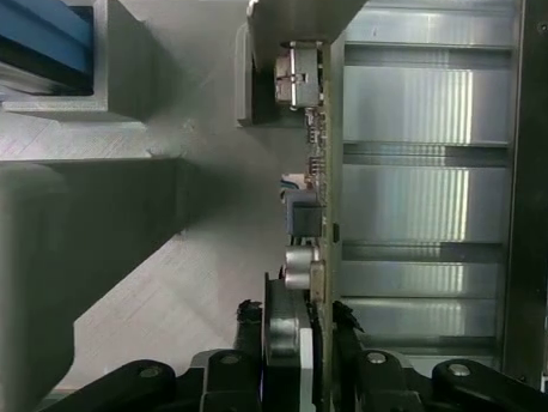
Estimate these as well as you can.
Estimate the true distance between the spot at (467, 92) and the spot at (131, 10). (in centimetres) I'd say 13.9 cm.
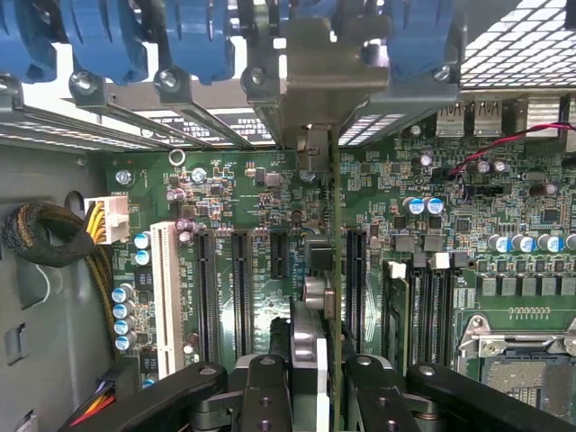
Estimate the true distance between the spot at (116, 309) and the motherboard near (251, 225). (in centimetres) I'd say 8.6 cm.
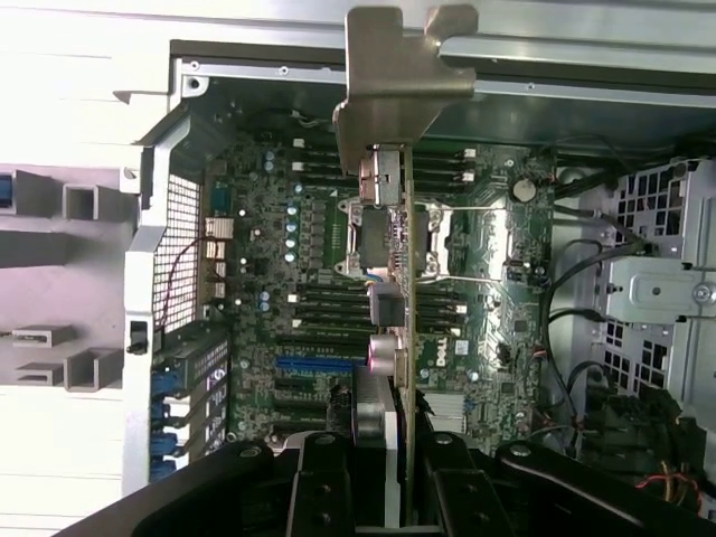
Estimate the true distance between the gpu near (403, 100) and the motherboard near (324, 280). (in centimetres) I'd say 31.0 cm.
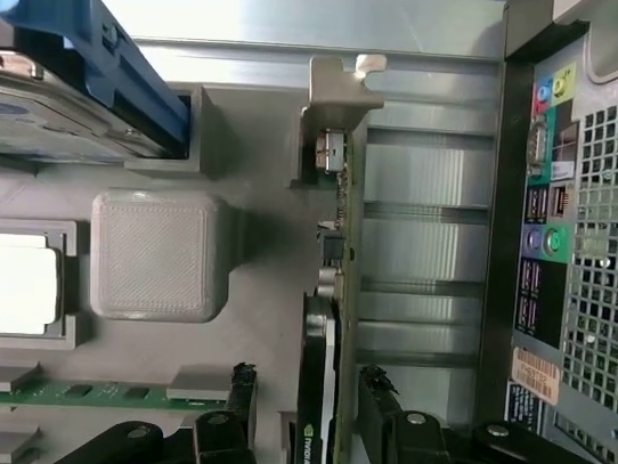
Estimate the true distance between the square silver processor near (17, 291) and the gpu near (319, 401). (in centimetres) I'd say 16.0 cm.
